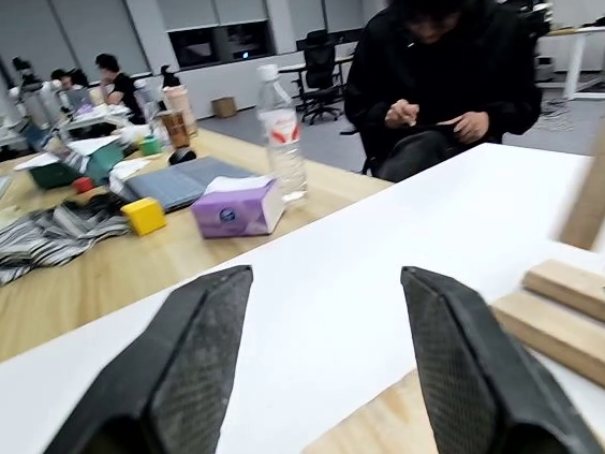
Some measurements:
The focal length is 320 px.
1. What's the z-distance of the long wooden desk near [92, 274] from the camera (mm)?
Depth: 485 mm.
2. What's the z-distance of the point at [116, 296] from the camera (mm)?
Depth: 427 mm.
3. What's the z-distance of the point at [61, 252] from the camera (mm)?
Depth: 534 mm.
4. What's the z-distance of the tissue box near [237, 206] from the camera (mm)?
Depth: 489 mm.
